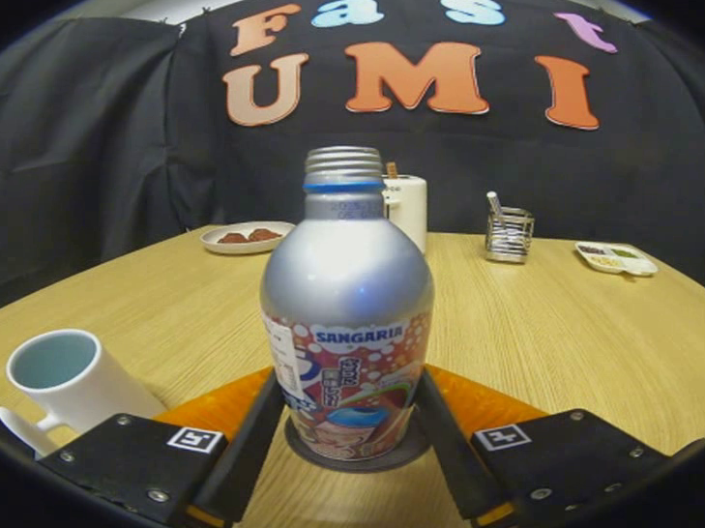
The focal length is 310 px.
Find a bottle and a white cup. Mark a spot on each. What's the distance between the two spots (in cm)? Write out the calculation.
Bottle: at (347, 291), depth ≈ 9.8 cm
White cup: at (407, 188), depth ≈ 53.3 cm
Difference in the image plane ≈ 18.8 cm
Depth difference = 53.3 - 9.8 = 43.5 cm
Total distance = √(difference in the image plane² + depth difference²) = √(18.8² + 43.5²) = 47.4 cm
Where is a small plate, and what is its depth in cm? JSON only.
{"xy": [227, 248], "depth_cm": 62.2}
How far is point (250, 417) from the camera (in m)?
0.10
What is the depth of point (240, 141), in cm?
95.5
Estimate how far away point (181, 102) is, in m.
0.93
